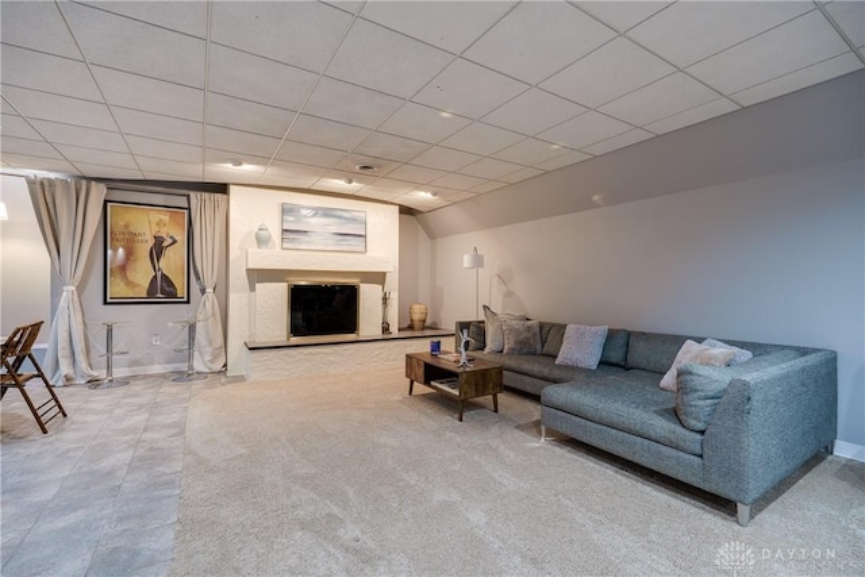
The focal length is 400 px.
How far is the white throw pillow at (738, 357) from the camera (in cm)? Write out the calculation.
Edges: (701, 343), (750, 360)
Physical size ~ 37.7 cm
Size in pixels = sqrt((750 - 701)**2 + (360 - 343)**2) = 52 px
Depth = focal length * physical size / size in pixels = 400 * 37.7 / 52 = 290.0 cm
